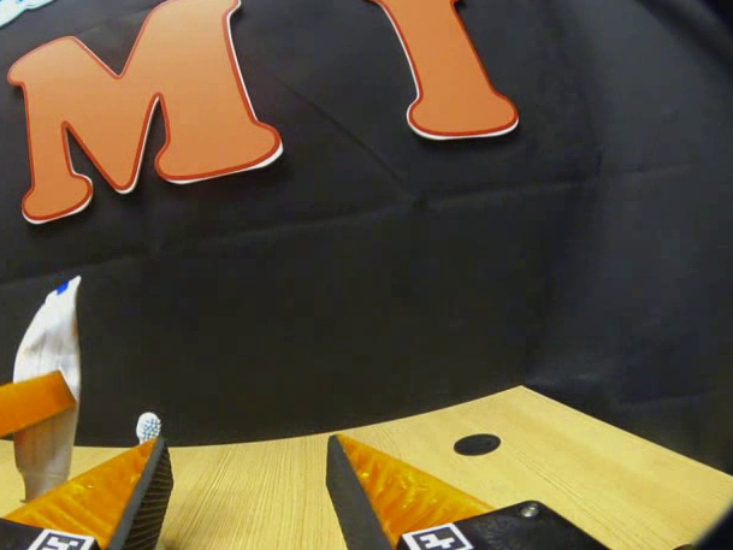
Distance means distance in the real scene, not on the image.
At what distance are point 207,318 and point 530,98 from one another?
561 mm

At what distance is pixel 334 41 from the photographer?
42.1 cm

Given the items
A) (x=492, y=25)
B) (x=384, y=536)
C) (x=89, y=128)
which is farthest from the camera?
(x=492, y=25)

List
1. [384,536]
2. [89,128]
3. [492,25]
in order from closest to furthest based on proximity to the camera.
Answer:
[384,536], [89,128], [492,25]

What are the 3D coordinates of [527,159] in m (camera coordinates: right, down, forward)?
(0.230, -0.169, 0.475)

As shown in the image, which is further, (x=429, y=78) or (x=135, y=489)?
(x=429, y=78)

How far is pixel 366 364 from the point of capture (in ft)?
1.601

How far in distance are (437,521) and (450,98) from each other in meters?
0.497

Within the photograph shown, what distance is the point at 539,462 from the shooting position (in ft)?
1.046

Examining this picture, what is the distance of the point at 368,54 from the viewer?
42.9cm

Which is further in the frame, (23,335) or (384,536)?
(23,335)

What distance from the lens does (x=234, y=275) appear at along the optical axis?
17.43 inches

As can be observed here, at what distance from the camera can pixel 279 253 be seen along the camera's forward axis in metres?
0.447

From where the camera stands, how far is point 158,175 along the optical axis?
1.330 feet

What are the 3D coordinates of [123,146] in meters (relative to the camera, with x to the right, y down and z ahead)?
(-0.287, -0.188, 0.386)

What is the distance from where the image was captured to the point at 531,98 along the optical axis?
468mm

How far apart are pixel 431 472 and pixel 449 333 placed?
206 millimetres

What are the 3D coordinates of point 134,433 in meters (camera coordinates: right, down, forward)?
(-0.325, 0.276, 0.455)

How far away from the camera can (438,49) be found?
44.2cm

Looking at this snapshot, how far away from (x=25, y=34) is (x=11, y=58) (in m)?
0.062

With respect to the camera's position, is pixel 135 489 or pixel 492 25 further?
pixel 492 25

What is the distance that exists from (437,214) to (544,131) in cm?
22.5

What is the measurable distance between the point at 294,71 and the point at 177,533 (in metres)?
0.586
